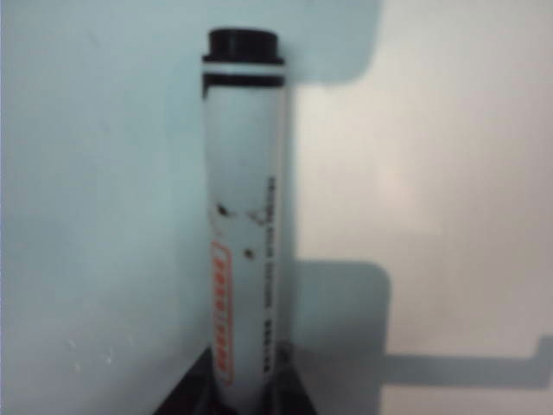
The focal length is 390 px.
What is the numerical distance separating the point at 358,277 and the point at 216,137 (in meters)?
0.052

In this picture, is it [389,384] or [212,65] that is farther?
[389,384]

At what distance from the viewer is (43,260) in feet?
0.333

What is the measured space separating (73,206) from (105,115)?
25 mm

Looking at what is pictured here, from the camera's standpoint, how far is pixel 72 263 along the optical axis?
10.1cm

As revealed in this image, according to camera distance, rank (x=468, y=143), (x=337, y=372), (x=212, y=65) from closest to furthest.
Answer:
(x=212, y=65)
(x=468, y=143)
(x=337, y=372)

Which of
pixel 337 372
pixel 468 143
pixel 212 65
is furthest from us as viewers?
pixel 337 372

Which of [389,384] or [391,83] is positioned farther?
[389,384]

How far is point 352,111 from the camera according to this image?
0.085 metres

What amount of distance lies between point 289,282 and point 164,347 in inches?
1.61

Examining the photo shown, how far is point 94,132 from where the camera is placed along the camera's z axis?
89 millimetres

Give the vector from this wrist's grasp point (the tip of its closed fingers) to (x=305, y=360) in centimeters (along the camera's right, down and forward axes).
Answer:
(1.5, 0.4, 1.3)

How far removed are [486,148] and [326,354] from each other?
2.57 inches

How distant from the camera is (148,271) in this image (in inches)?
3.97

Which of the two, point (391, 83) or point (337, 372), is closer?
point (391, 83)

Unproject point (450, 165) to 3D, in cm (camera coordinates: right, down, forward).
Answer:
(3.7, -1.0, 8.7)

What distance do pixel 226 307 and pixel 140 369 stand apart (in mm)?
54

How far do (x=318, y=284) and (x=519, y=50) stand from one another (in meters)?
0.067

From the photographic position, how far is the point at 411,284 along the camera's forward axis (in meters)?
0.098

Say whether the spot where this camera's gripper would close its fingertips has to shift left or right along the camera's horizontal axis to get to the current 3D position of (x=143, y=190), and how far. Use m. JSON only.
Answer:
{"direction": "left", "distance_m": 0.024}

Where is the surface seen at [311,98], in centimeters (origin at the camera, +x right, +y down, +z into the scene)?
(0.6, -2.4, 8.4)

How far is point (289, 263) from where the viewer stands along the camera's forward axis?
0.098m

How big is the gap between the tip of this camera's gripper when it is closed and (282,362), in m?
0.016

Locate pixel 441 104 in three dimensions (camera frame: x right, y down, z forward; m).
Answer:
(0.033, -0.022, 0.083)

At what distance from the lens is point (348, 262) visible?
3.82 inches

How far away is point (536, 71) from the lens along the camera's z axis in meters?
0.080

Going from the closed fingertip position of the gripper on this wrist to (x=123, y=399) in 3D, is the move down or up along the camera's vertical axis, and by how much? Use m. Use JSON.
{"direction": "down", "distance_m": 0.018}
